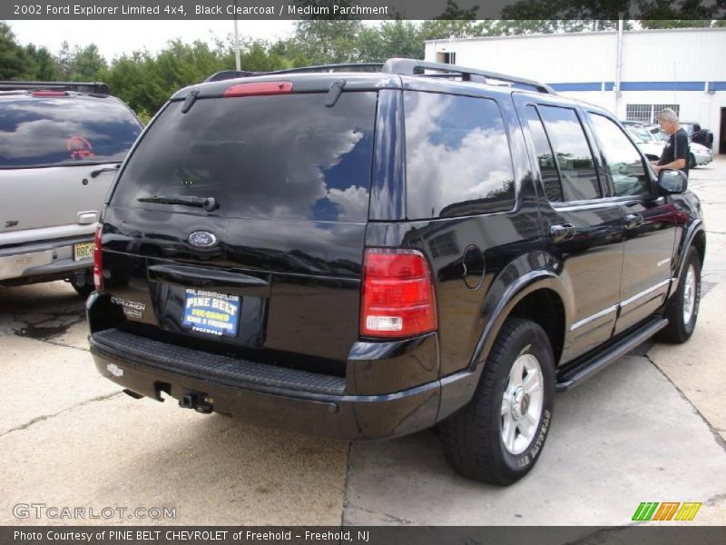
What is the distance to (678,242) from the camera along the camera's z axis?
4.96 metres

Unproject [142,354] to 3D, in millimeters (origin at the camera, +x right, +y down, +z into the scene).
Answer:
(-986, 368, 3080)

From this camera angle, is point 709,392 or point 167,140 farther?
point 709,392

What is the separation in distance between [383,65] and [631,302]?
90.9 inches

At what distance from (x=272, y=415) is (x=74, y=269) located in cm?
370

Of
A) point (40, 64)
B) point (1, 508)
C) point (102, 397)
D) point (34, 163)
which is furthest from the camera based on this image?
point (40, 64)

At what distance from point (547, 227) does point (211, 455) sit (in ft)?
6.86

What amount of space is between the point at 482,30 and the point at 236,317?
69.7 meters

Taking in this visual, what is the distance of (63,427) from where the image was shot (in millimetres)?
3986

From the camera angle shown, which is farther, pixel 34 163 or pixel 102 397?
pixel 34 163

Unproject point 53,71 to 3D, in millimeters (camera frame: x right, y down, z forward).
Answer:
(-25178, -16379, 56000)

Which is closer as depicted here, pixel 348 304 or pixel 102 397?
pixel 348 304

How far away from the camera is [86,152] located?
6027mm

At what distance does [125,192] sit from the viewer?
11.0ft

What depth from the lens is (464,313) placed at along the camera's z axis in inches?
111

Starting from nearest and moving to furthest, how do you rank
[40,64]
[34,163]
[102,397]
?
[102,397] → [34,163] → [40,64]

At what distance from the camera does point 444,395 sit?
2.75 m

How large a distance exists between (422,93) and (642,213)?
218cm

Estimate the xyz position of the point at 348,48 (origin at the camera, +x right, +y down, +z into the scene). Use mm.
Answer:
(-1405, -20994, 64500)

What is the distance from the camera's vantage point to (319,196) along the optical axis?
2725 mm

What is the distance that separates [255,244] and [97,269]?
107 centimetres

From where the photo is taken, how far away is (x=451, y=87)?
10.0 feet

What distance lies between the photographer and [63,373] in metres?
4.85
